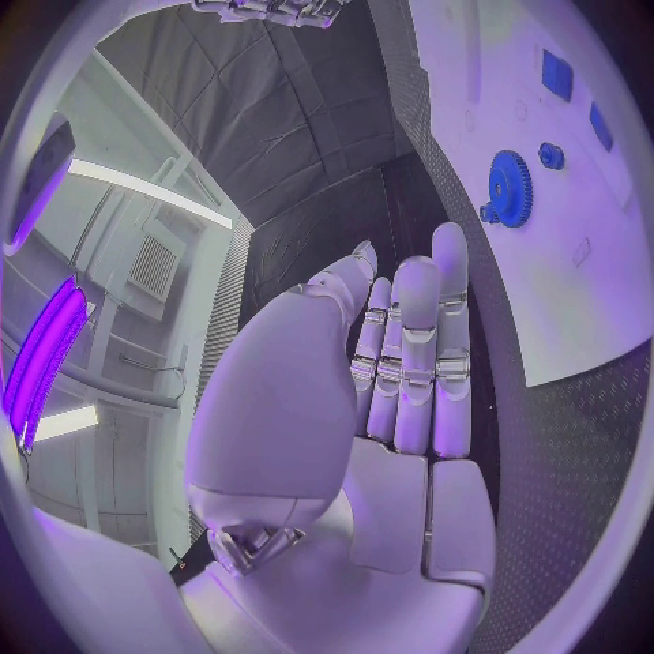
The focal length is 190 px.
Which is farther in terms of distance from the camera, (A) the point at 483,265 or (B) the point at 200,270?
(B) the point at 200,270

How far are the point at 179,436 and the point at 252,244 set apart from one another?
5.201 feet

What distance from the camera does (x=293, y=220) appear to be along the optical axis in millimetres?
1175

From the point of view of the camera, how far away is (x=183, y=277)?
1.68 m

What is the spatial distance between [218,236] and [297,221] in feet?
3.73

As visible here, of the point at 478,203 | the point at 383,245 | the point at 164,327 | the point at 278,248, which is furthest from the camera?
the point at 164,327

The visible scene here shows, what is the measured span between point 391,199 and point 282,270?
0.72m

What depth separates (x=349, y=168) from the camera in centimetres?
106.0

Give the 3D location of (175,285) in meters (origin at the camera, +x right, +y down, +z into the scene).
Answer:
(-1.804, -0.414, 1.676)

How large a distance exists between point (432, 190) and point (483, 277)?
87.9 centimetres

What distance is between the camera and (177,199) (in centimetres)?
110.4

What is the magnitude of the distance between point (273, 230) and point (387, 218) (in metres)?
0.81

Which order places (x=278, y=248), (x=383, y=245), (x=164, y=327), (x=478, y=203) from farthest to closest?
(x=164, y=327) → (x=278, y=248) → (x=383, y=245) → (x=478, y=203)

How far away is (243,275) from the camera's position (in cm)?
123.5

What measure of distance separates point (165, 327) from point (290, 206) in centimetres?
175.9

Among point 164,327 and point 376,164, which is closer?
point 376,164

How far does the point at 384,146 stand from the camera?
93.9 centimetres

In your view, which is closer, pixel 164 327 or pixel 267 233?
pixel 267 233

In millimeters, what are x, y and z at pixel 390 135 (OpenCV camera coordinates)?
(382, -985, 882)

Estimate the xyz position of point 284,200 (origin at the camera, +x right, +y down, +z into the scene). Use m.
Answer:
(-0.342, -0.769, 1.222)

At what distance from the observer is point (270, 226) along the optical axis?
4.153ft

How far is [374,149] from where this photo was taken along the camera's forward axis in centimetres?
95.7

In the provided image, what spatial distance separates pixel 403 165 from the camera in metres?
0.94
